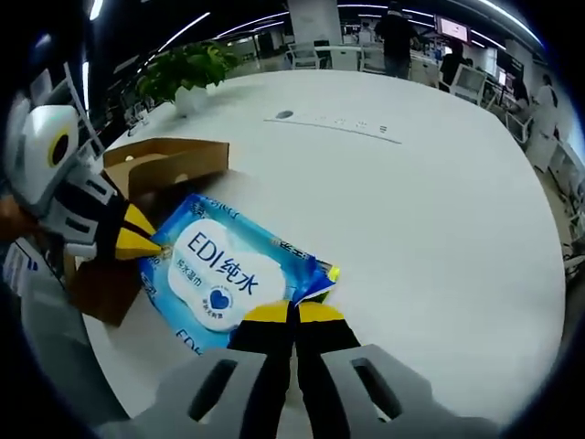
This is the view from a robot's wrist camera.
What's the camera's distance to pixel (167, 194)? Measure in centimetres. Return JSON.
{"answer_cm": 27.5}
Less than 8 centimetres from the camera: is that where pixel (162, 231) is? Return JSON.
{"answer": false}
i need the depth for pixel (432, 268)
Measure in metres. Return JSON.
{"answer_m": 0.143}
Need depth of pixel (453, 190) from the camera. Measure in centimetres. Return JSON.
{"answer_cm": 19.2}
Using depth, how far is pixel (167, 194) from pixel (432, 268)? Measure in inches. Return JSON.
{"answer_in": 14.9}
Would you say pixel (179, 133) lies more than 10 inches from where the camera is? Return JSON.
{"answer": true}
